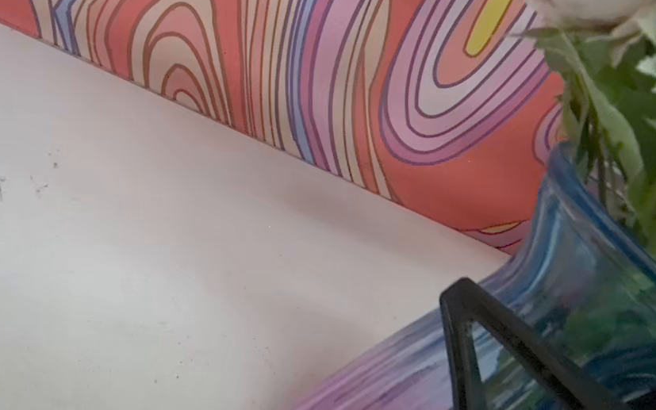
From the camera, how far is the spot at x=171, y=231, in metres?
0.397 m, roughly.
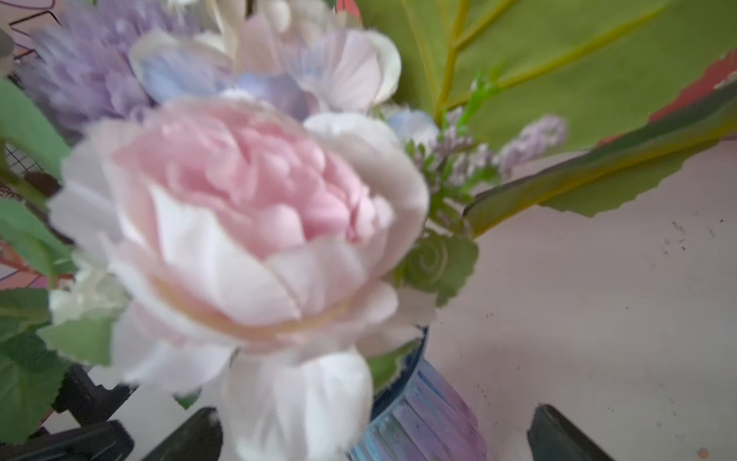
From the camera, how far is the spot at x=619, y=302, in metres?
0.323 m, roughly.
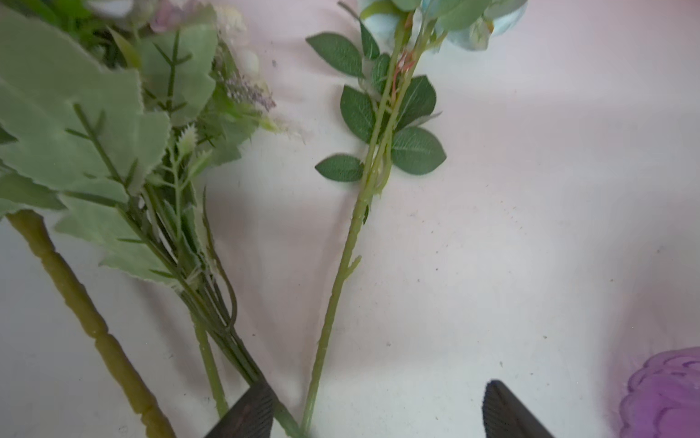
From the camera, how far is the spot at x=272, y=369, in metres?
0.166 m, roughly.
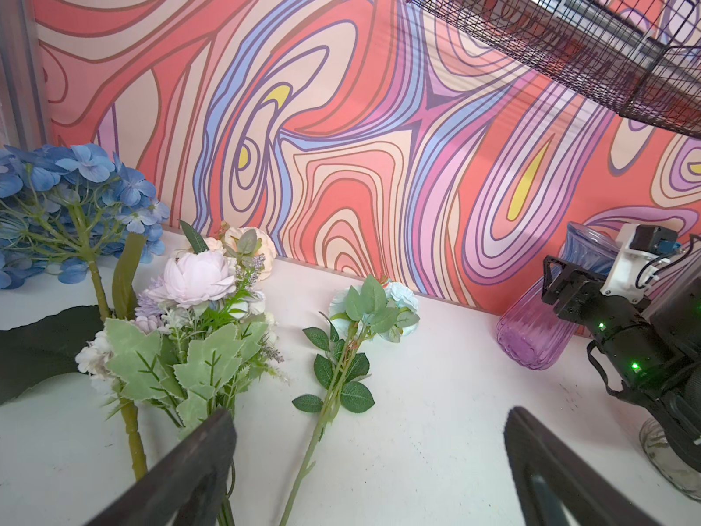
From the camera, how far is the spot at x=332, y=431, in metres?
0.304 m, roughly.
